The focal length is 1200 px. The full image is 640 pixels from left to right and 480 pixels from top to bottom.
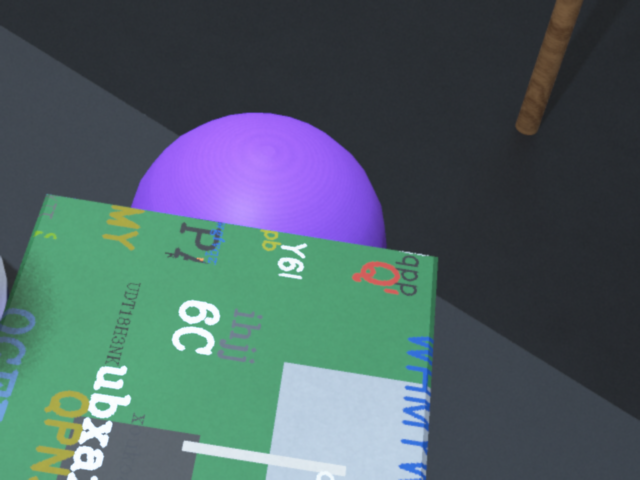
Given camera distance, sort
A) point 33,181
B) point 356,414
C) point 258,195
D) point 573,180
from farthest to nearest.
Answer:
point 573,180 > point 33,181 > point 258,195 > point 356,414

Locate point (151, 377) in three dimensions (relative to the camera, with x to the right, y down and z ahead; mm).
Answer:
(-23, 19, 163)

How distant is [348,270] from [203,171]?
13.8 centimetres

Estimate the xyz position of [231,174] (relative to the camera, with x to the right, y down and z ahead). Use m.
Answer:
(-0.023, -0.017, 0.309)

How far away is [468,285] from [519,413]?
0.932m

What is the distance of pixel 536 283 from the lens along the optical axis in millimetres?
1299

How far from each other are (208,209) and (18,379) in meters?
0.150

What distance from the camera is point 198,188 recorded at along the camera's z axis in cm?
31.0

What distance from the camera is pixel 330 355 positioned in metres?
0.169

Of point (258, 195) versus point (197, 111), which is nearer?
point (258, 195)

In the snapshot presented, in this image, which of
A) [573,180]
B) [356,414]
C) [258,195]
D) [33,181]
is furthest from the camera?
[573,180]

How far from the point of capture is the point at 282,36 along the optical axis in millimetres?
1524

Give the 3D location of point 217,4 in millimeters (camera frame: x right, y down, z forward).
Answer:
(-133, -305, 1551)

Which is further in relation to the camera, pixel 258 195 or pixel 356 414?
pixel 258 195

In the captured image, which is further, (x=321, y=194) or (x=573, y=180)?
(x=573, y=180)

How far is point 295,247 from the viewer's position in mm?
182

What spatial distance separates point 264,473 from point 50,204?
5.5cm

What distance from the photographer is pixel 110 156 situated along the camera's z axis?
0.409m

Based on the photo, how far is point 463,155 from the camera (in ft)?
4.653

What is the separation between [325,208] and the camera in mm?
311

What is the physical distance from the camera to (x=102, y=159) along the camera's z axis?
1.336 ft

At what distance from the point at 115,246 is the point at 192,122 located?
1.236 m

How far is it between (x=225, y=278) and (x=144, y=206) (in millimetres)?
149
